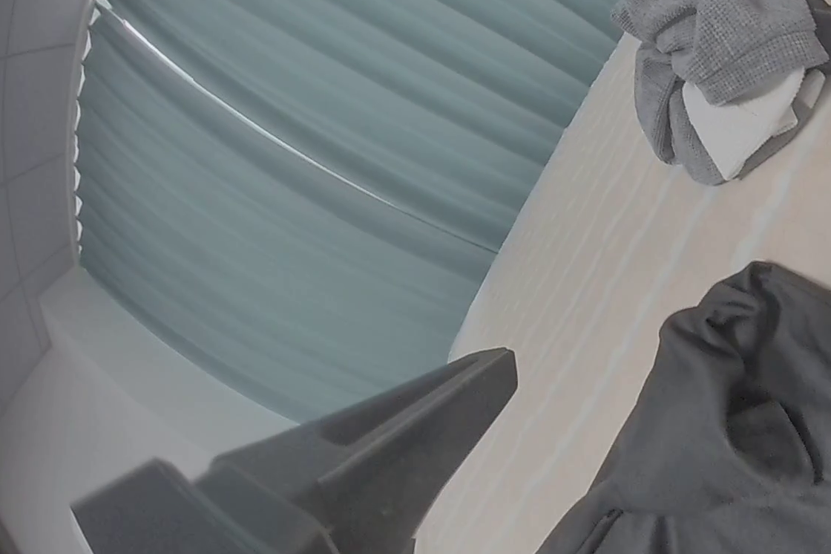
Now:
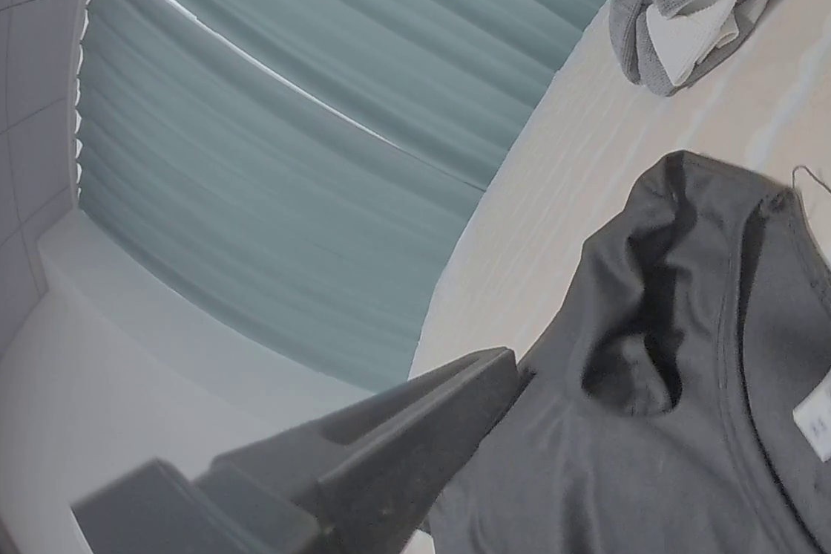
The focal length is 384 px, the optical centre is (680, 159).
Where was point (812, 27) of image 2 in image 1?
out of view
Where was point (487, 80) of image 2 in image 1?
[493, 139]
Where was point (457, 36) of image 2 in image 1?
[460, 95]
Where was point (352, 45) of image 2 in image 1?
[353, 108]
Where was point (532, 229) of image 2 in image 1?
[562, 317]
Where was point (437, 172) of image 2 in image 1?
[445, 234]
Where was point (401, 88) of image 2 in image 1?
[404, 150]
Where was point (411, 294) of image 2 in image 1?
[423, 358]
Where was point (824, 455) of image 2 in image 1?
out of view
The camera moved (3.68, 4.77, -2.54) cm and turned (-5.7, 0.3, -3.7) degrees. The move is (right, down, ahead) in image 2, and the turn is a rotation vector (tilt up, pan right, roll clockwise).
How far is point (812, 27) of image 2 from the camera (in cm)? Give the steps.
Same point in image 1: out of view, so can't triangulate
Depth by eye ≈ 21.8 cm
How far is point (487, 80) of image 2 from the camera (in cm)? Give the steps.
Same point in image 1: (493, 139)
Lens distortion: too large to triangulate
Depth by eye ≈ 139.5 cm
